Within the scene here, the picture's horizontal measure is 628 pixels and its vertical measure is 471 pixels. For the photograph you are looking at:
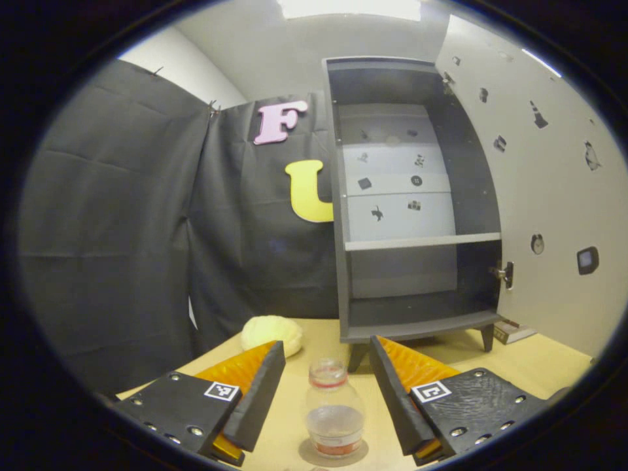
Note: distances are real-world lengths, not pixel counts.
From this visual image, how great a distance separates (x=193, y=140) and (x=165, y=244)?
0.697 meters

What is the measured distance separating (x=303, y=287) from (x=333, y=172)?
0.596 metres

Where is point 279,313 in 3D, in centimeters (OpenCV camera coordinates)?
(-16.2, 39.5, 87.7)

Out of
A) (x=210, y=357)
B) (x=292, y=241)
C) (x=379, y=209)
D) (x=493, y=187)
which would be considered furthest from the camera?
(x=292, y=241)

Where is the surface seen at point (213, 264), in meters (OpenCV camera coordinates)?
(-0.490, 0.158, 0.927)

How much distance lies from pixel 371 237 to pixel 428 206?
239mm

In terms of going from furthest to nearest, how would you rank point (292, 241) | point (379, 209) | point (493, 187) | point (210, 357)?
point (292, 241) → point (379, 209) → point (210, 357) → point (493, 187)

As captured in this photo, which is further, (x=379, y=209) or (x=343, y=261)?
(x=379, y=209)

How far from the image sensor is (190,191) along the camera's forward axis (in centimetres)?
95.7

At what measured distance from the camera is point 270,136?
3.222ft

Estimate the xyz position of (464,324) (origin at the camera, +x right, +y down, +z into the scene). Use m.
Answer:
(0.309, 0.211, 0.316)

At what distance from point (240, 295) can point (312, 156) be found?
2.678 ft

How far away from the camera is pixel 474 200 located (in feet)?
1.499

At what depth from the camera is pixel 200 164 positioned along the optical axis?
0.989 metres

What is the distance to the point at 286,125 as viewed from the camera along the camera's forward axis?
0.984 m

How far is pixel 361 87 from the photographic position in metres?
0.583

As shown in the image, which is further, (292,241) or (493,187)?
(292,241)

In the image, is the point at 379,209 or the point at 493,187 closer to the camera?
the point at 493,187

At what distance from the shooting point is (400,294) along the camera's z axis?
63.2cm

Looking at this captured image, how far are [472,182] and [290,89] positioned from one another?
2.867 m

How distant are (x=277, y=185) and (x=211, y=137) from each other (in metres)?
0.606

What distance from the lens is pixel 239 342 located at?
597 mm

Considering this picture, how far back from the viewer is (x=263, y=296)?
88.8cm
